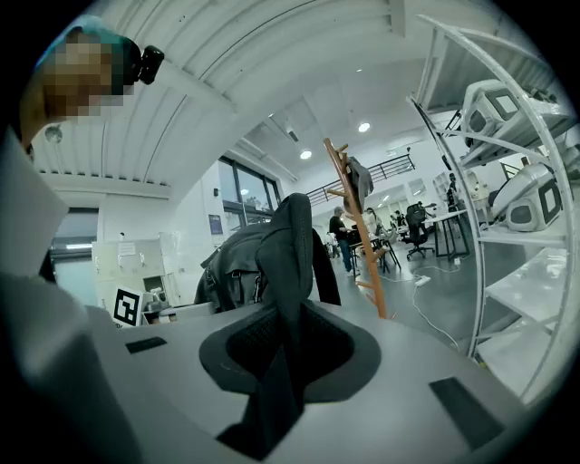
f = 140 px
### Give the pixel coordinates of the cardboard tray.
The camera can't see the cardboard tray from here.

### Check which of pixel x=279, y=163 and pixel x=295, y=135 is farther from the camera.
I'd go with pixel x=279, y=163.

### Give the depth of pixel x=384, y=212 relative to the camera.
That's 4.97 m.

### distance camera the coat rack
Depth: 0.50 m.

